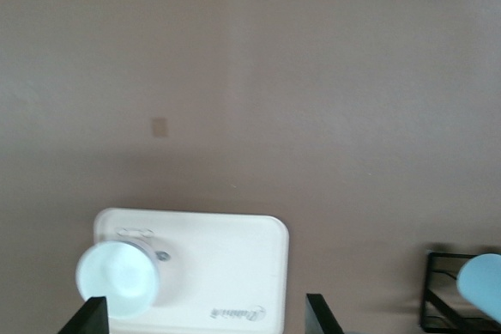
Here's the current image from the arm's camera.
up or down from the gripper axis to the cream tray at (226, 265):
down
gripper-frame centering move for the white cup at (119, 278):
left: 6.5 inches, down: 5.3 inches
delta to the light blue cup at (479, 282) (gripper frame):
right: 13.1 inches, down: 3.8 inches, forward: 9.9 inches
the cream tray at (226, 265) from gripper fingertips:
15.1 inches
